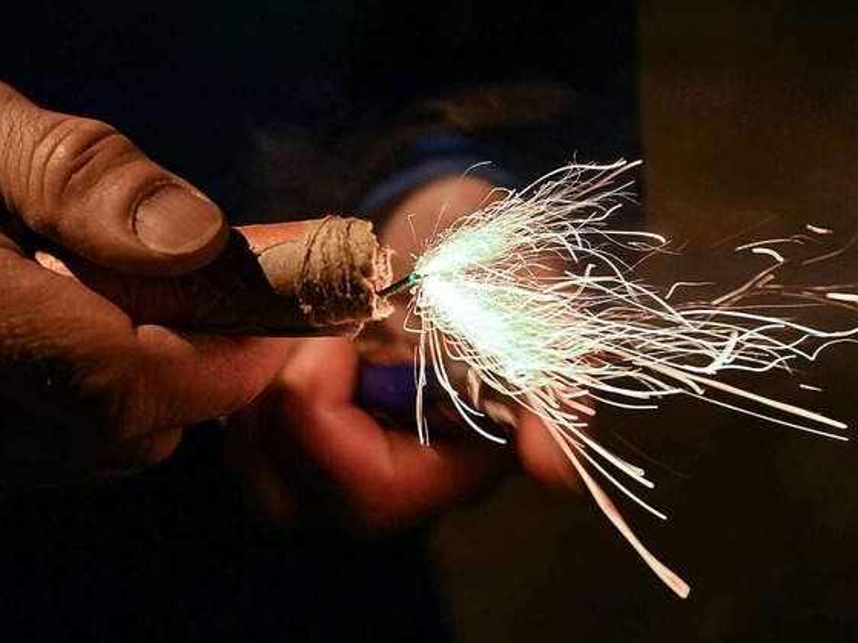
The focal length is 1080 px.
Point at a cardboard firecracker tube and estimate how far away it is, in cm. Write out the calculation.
Pixel: (260, 281)
Edges: (45, 266), (389, 275)
Apparent span = sqrt((389 - 45)^2 + (275 - 266)^2) = 344 px
Actual span: about 6.7 cm
Distance = focal length * actual span / apparent span = 1080 * 6.7 / 344 = 21.0 cm
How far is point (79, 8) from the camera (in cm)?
30.9
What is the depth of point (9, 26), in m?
0.31
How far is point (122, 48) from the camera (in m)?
0.31
